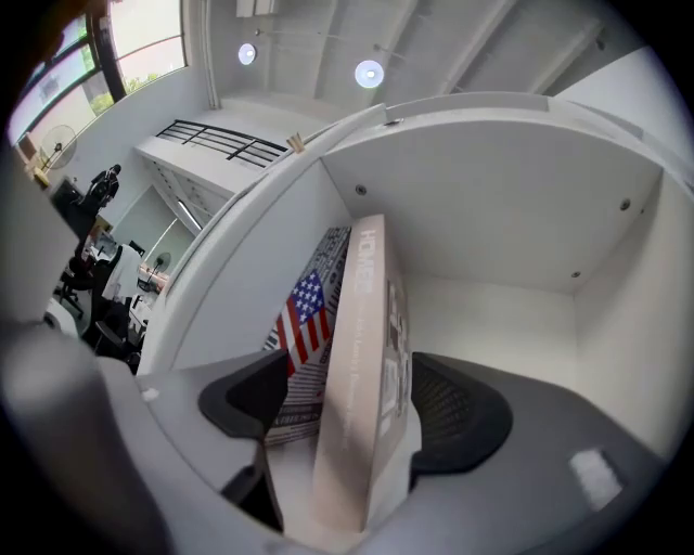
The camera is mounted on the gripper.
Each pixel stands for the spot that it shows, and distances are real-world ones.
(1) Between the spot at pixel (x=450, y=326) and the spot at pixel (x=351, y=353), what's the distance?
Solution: That's roughly 8.0 inches.
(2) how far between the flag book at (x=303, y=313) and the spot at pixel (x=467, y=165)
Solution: Looks like 8.3 inches.
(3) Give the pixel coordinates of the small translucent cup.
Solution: This image doesn't seem to have a small translucent cup in it.
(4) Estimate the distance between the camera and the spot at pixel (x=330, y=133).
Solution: Around 7.3 inches.
